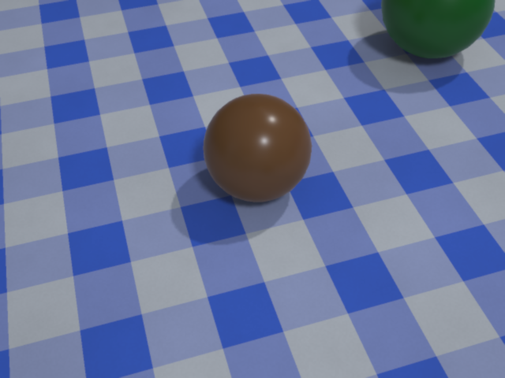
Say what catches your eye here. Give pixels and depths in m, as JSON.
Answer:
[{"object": "ball", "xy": [257, 147], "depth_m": 0.207}]

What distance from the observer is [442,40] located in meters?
0.271

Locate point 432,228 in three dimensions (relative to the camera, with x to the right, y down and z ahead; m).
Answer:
(0.066, 0.015, 0.225)

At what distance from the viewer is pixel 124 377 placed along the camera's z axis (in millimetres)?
187

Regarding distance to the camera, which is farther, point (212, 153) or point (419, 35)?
point (419, 35)

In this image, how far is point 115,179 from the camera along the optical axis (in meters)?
0.244

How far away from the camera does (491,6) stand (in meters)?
0.270

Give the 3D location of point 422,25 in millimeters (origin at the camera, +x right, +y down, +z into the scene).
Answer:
(74, -71, 268)

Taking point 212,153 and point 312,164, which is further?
point 312,164

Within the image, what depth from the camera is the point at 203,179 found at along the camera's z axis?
24.4 centimetres

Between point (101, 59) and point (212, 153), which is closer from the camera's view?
point (212, 153)

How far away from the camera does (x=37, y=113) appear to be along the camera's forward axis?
27.3 cm

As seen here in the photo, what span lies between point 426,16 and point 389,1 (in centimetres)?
2.0

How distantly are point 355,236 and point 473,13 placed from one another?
0.116m

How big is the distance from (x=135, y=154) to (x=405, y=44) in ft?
0.434

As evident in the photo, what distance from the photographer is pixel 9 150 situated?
25.7 centimetres

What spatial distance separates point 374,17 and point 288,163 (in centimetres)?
14.8

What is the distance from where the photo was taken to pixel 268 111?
21.1cm
